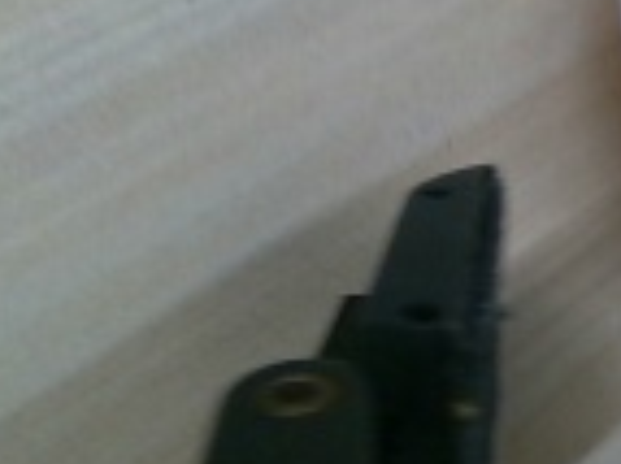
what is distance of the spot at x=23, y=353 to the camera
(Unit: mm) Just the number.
118
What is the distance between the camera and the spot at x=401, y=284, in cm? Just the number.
7.8
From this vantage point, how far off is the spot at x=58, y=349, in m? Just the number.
0.118
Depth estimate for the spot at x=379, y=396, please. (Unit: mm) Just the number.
74
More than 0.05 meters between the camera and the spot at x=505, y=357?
Yes.
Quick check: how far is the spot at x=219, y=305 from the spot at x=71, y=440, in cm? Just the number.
2.1
